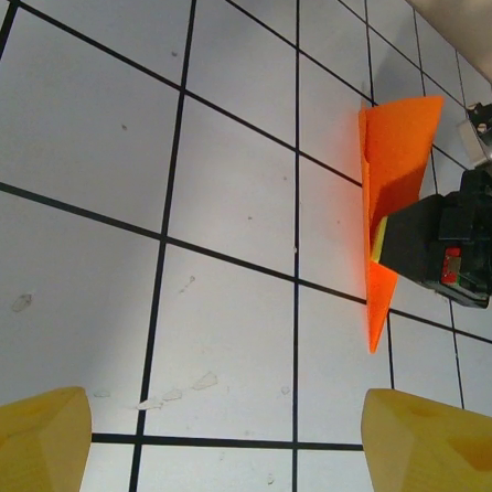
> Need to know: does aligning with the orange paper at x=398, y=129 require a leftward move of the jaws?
no
